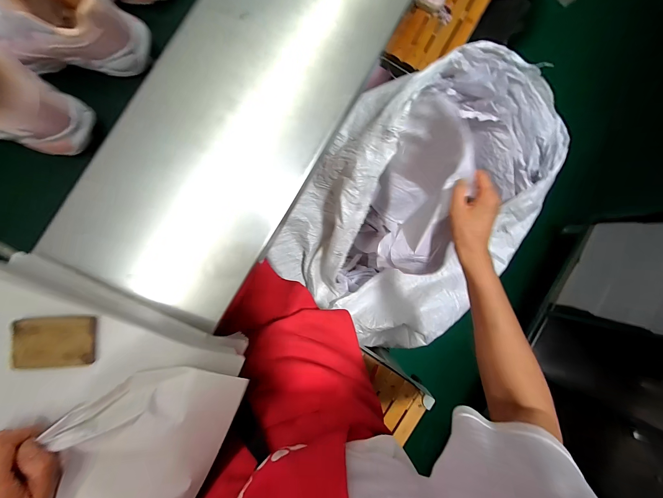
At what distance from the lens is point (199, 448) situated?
29.9cm

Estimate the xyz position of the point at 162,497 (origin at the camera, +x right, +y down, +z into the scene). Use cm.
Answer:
(-17.7, 25.8, 29.1)

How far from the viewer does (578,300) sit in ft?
3.367

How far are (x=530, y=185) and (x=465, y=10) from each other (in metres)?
0.436

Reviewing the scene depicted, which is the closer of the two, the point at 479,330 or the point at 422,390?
the point at 479,330

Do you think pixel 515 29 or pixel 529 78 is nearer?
pixel 529 78

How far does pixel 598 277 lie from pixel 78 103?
144.1 centimetres

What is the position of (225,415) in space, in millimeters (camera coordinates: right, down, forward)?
(-116, 182, 305)

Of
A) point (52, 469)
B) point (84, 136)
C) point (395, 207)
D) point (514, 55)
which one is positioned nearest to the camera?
point (52, 469)

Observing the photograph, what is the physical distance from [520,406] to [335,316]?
0.973 ft

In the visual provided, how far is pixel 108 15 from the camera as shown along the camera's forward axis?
12.49 inches

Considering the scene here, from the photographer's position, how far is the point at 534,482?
0.647ft

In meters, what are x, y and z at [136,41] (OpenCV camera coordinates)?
(-0.248, -0.263, 0.356)

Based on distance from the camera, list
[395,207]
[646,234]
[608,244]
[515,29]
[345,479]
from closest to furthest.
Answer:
[345,479] < [395,207] < [646,234] < [608,244] < [515,29]

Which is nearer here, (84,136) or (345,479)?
(345,479)

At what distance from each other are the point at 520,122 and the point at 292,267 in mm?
631

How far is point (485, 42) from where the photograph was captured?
1.743ft

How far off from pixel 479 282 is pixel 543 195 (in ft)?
1.268

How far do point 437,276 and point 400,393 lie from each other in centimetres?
29.9

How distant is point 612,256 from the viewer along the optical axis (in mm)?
961

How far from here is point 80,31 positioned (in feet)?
1.022

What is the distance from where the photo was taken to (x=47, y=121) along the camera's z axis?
1.044 ft

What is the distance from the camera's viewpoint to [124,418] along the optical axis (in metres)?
0.281
